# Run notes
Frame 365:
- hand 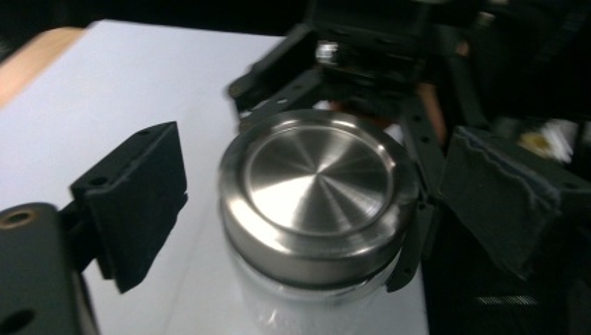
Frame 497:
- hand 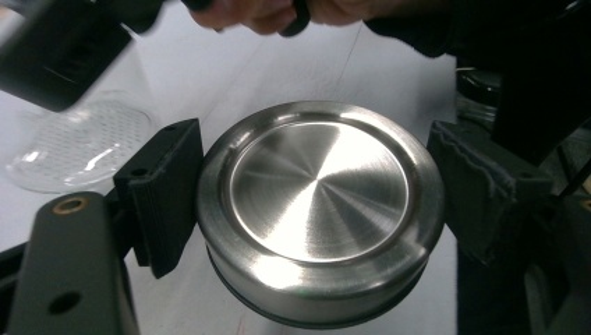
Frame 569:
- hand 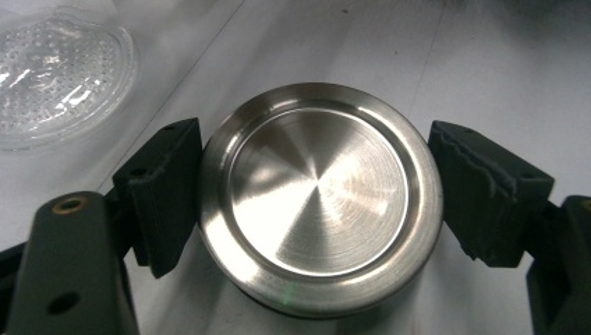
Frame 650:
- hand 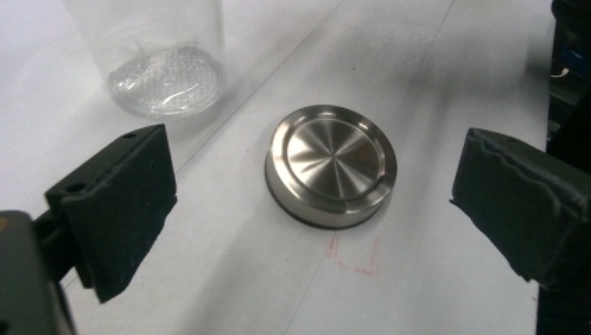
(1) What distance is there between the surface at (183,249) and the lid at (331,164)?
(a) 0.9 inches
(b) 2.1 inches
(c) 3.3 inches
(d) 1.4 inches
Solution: c
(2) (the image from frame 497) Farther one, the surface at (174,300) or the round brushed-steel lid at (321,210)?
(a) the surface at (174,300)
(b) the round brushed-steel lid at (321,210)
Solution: a
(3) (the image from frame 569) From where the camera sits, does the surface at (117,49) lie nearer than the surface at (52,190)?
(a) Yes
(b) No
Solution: b
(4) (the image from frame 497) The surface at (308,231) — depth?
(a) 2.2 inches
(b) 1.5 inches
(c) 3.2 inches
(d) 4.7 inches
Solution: c
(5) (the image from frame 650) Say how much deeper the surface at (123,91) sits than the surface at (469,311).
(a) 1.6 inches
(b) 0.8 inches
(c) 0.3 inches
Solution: a
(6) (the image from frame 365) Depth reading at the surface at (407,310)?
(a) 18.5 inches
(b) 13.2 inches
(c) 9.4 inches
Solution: c
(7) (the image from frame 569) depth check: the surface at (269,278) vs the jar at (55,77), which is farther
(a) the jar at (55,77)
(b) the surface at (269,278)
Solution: a
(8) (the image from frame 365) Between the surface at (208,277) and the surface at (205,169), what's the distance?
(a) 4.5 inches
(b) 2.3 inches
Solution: a
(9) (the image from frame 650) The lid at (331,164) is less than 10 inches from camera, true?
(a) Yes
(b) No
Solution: a
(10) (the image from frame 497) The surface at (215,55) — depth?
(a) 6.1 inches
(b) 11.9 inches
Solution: b
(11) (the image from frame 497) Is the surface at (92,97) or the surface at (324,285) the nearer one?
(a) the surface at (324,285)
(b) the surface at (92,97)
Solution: a
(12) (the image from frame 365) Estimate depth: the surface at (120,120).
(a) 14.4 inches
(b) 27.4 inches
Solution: a
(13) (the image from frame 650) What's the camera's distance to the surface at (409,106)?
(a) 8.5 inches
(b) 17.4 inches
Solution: a
